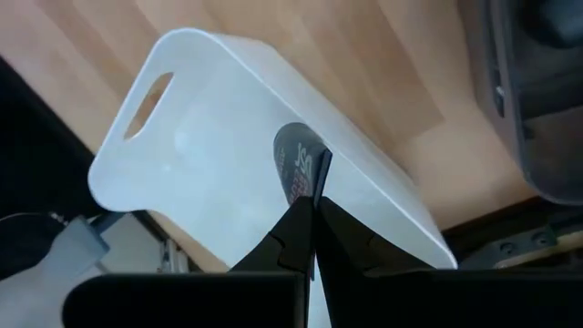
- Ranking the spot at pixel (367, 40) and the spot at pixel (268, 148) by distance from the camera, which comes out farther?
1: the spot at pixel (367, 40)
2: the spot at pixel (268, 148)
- 2
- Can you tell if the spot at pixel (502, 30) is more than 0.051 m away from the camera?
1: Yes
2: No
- 1
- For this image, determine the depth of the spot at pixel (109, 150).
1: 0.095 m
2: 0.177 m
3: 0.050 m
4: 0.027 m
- 2
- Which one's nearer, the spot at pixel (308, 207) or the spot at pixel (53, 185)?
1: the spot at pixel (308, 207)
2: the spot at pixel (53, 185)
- 1
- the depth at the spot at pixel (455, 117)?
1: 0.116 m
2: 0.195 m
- 2
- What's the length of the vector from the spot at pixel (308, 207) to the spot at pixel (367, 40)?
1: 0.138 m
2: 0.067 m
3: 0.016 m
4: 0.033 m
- 1
